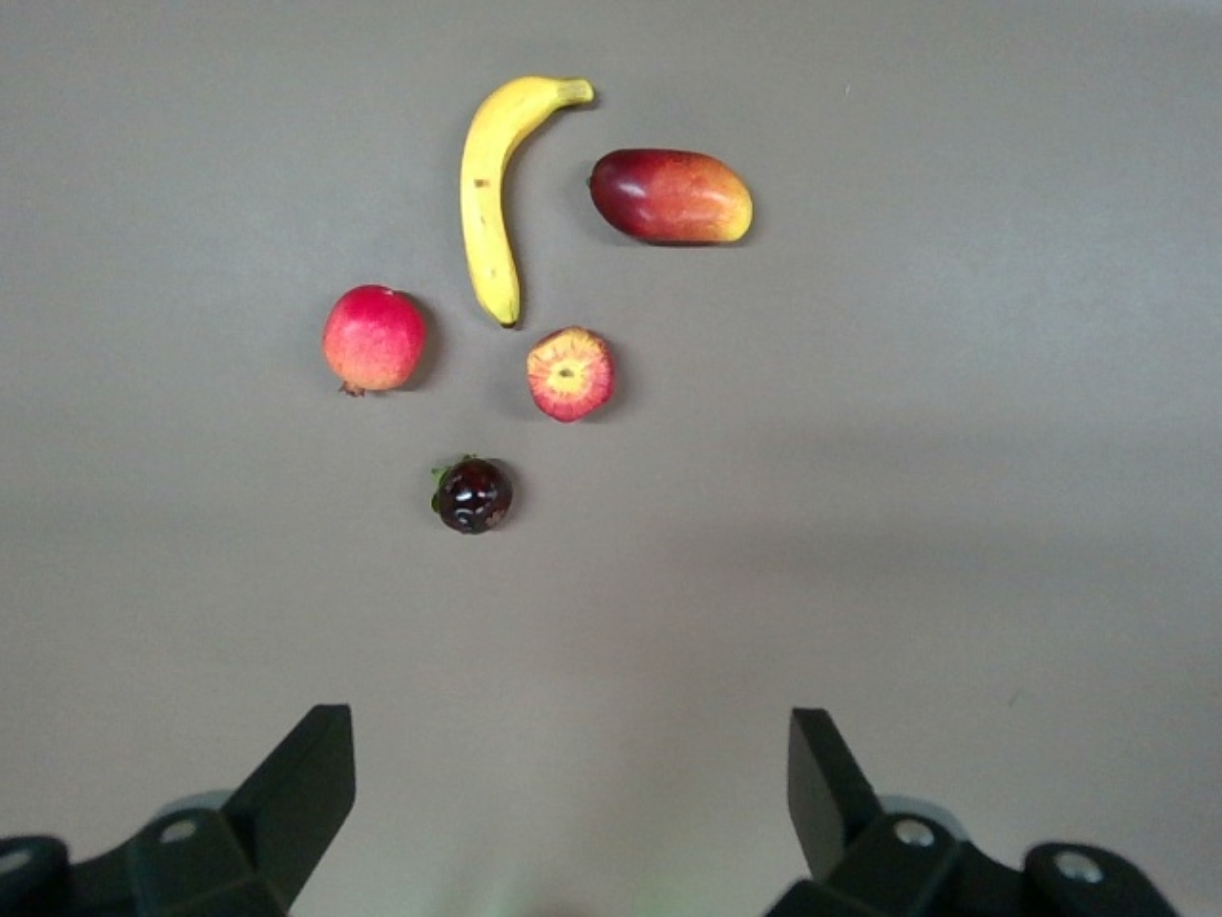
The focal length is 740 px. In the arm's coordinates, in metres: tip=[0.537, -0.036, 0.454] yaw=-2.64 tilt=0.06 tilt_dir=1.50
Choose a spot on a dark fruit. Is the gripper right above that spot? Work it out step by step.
Dark fruit: pixel (472, 495)
Going straight down, the gripper lands at: (622, 466)
Offset right in the picture ≈ -0.116 m
Offset up in the picture ≈ -0.015 m
Picture right, in the arm's axes = (cos(yaw), sin(yaw)) = (cos(-2.64), sin(-2.64)) = (-0.877, -0.481)
Picture up, in the arm's axes = (-sin(yaw), cos(yaw)) = (0.481, -0.877)
Move = offset right · picture right + offset up · picture up = -0.116 · (-0.877, -0.481) + (-0.015) · (0.481, -0.877) = (0.095, 0.069) m
Target = tip + move = (0.537, -0.036) + (0.095, 0.069) = (0.632, 0.033) m
Distance to move = √(0.095² + 0.069²) = 0.117 m
Lined up (within 0.02 m)? 0.117 ≥ 0.02, so no
